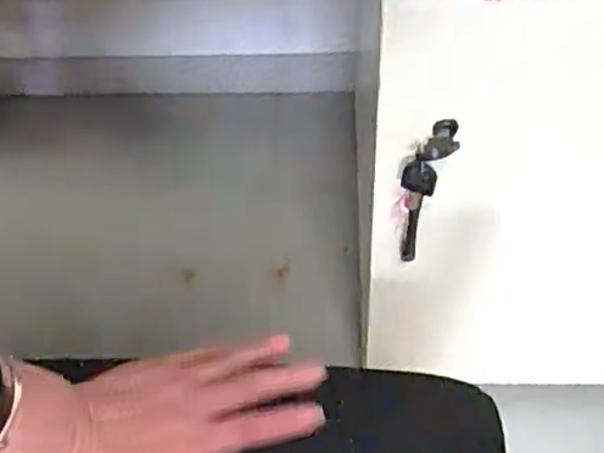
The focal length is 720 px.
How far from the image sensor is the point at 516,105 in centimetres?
48.1

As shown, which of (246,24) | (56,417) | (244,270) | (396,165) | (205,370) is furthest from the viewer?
(244,270)

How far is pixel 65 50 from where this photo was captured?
1148 mm

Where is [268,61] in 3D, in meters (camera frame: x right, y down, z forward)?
(-0.055, -0.270, 1.175)

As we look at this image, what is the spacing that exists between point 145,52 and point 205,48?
99mm

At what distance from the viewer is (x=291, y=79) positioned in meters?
1.198

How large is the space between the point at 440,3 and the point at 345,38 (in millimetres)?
722

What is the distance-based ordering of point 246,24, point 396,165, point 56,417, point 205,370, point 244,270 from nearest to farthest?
point 56,417
point 205,370
point 396,165
point 246,24
point 244,270

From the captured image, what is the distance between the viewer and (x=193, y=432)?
43.6 cm

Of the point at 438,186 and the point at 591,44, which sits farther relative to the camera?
the point at 438,186

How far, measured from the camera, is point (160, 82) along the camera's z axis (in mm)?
1210

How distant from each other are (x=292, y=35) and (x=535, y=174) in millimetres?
678

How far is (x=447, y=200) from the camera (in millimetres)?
549

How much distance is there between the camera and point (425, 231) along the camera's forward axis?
582 millimetres

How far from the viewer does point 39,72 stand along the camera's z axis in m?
1.183

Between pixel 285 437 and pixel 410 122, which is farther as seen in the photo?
pixel 410 122

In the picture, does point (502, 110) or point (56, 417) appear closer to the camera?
point (56, 417)

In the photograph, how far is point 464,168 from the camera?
20.75 inches

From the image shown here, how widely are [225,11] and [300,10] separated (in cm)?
11.4

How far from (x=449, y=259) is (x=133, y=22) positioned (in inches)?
28.26

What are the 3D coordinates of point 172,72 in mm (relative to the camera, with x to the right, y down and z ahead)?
(-216, -256, 1192)

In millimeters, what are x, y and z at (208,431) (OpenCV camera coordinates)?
(-57, 125, 438)

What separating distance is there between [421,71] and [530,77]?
70 millimetres
